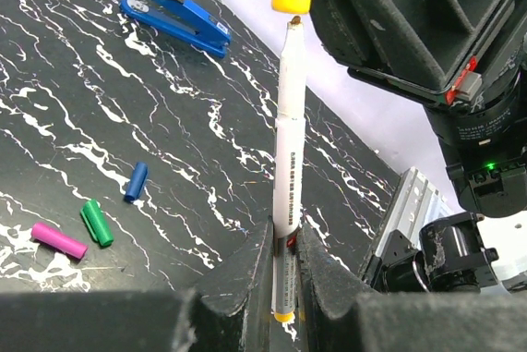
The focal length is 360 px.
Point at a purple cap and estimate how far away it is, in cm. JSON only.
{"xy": [41, 232], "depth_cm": 27.9}
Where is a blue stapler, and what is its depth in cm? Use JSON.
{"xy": [197, 27], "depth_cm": 51.1}
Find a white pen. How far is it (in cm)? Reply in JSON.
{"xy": [290, 123], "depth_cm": 11.7}
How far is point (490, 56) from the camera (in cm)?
14.6
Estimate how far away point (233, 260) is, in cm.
10.1
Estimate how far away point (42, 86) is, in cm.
35.9
